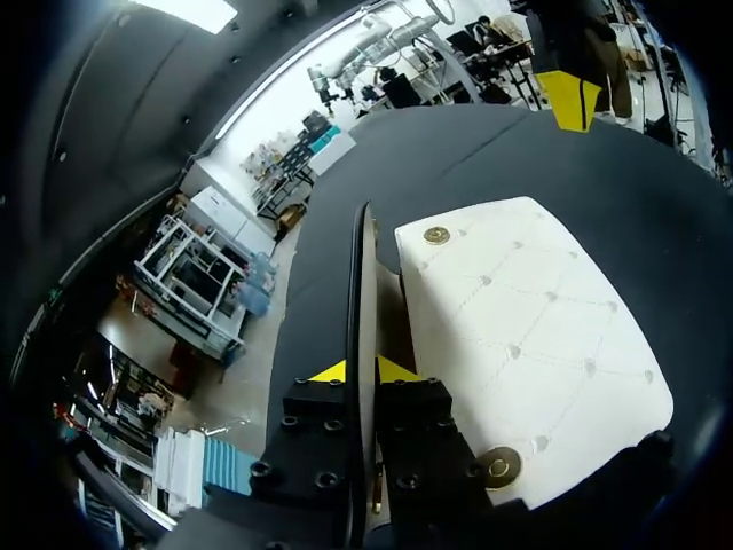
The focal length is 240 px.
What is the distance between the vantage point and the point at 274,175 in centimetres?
482.1

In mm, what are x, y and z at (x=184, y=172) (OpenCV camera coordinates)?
(-4358, -2419, 4258)

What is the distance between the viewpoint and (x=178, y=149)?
12.848ft

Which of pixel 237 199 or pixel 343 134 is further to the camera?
pixel 237 199

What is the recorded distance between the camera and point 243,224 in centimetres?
441.4

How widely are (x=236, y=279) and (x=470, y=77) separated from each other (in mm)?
4176

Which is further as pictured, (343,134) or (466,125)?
(343,134)

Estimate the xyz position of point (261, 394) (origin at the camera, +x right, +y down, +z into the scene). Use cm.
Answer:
(-100.6, 117.3, 197.3)

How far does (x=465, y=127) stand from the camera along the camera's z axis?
0.471 m

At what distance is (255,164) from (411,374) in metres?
5.914

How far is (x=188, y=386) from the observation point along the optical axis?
2.972m

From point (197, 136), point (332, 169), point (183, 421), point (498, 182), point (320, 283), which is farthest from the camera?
point (197, 136)

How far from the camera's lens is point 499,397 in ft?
0.290

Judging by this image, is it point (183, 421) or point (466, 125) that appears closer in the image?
point (466, 125)

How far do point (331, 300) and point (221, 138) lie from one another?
6088 millimetres

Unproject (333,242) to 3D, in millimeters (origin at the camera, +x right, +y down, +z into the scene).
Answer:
(-74, -70, 550)

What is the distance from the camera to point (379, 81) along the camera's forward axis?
3633mm

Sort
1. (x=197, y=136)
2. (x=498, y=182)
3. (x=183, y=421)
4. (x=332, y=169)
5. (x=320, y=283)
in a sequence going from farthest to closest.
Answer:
(x=197, y=136), (x=183, y=421), (x=332, y=169), (x=320, y=283), (x=498, y=182)

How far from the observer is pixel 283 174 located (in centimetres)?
481.5

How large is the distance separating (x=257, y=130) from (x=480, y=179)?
5.799 metres

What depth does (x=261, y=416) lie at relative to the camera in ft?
5.783

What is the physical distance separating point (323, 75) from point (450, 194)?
4.521ft

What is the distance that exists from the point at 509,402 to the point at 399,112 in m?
1.462
